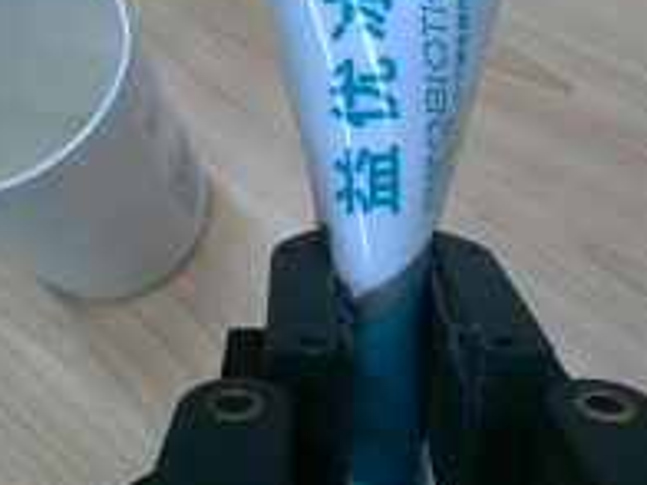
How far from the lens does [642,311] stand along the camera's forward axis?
0.235 m

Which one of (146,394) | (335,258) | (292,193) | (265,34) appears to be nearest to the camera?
(335,258)

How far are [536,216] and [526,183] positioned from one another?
0.013 m

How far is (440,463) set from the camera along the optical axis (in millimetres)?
87

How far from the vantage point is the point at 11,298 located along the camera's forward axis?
0.852 feet

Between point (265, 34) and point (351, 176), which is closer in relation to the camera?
point (351, 176)

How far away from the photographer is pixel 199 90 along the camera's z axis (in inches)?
11.22

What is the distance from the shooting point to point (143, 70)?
187 millimetres

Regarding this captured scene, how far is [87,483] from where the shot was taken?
0.232m

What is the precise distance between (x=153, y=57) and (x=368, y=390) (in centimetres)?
23.6

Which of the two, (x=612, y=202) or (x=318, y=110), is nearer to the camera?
(x=318, y=110)

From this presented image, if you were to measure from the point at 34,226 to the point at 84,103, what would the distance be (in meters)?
0.074

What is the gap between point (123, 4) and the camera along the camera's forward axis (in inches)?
7.11

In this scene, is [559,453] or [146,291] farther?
[146,291]

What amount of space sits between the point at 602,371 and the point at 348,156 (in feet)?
0.573

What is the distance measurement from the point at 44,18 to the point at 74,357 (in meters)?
0.114

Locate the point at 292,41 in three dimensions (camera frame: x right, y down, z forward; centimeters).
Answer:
(-0.4, -2.4, 8.5)

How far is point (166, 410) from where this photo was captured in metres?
0.238

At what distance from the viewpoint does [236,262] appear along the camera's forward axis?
0.256 meters

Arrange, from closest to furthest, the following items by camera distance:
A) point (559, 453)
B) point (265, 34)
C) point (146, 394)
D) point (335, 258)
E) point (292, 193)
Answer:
point (559, 453)
point (335, 258)
point (146, 394)
point (292, 193)
point (265, 34)

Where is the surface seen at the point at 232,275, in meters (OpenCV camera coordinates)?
(-0.032, 0.012, 0.254)

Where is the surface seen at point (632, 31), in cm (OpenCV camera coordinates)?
(11.8, -8.1, 27.5)

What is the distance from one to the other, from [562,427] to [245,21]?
0.849 ft
